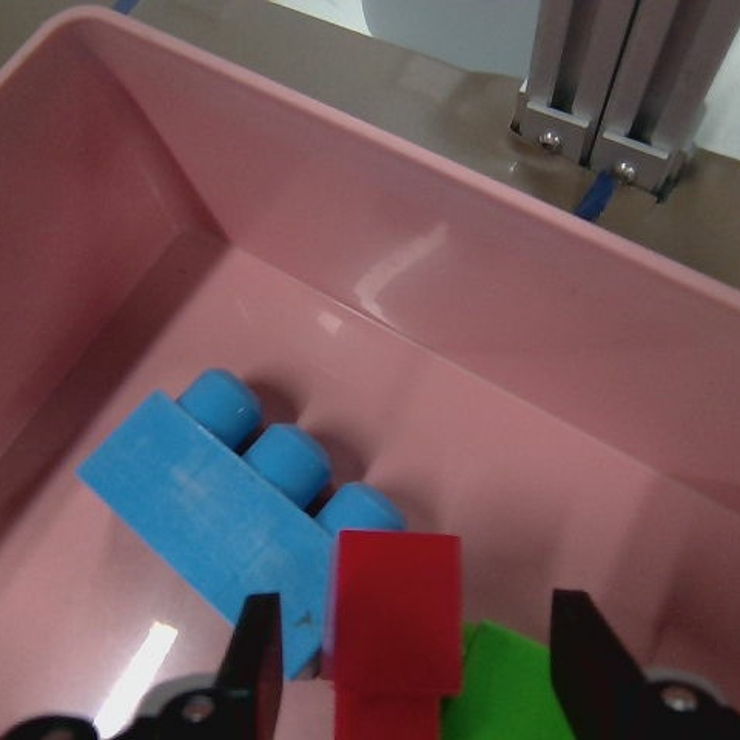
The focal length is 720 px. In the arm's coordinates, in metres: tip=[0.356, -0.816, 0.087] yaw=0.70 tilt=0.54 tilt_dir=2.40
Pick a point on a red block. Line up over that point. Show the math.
Red block: at (398, 615)
Going straight down, the gripper lands at: (415, 628)
Gap right in the image ≈ -0.003 m
Gap up in the image ≈ 0.001 m
Image right, in the arm's axes = (cos(yaw), sin(yaw)) = (cos(0.70), sin(0.70)) = (0.765, 0.644)
Image up, in the arm's axes = (-sin(yaw), cos(yaw)) = (-0.644, 0.765)
Move = gap right · image right + gap up · image up = -0.003 · (0.765, 0.644) + 0.001 · (-0.644, 0.765) = (-0.003, -0.001) m
Goal = tip + move = (0.356, -0.816) + (-0.003, -0.001) = (0.353, -0.817) m
Length of the move = √((-0.003)² + (-0.001)²) = 0.003 m
Lined up to begin with (within 0.02 m)? 0.003 < 0.02, so yes
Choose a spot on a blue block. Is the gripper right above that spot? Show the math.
Blue block: at (213, 478)
Going straight down, the gripper lands at: (415, 628)
Gap right in the image ≈ -0.061 m
Gap up in the image ≈ 0.049 m
Image right, in the arm's axes = (cos(yaw), sin(yaw)) = (cos(0.70), sin(0.70)) = (0.765, 0.644)
Image up, in the arm's axes = (-sin(yaw), cos(yaw)) = (-0.644, 0.765)
Move = gap right · image right + gap up · image up = -0.061 · (0.765, 0.644) + 0.049 · (-0.644, 0.765) = (-0.078, -0.002) m
Goal = tip + move = (0.356, -0.816) + (-0.078, -0.002) = (0.278, -0.818) m
Length of the move = √((-0.078)² + (-0.002)²) = 0.078 m
Lined up (within 0.02 m)? 0.078 ≥ 0.02, so no
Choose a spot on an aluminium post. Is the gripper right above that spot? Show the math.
Aluminium post: at (614, 76)
Going straight down, the gripper lands at: (415, 628)
Gap right in the image ≈ 0.077 m
Gap up in the image ≈ 0.178 m
Image right, in the arm's axes = (cos(yaw), sin(yaw)) = (cos(0.70), sin(0.70)) = (0.765, 0.644)
Image up, in the arm's axes = (-sin(yaw), cos(yaw)) = (-0.644, 0.765)
Move = gap right · image right + gap up · image up = 0.077 · (0.765, 0.644) + 0.178 · (-0.644, 0.765) = (-0.056, 0.186) m
Goal = tip + move = (0.356, -0.816) + (-0.056, 0.186) = (0.300, -0.630) m
Length of the move = √((-0.056)² + 0.186²) = 0.194 m
Lined up (within 0.02 m)? 0.194 ≥ 0.02, so no
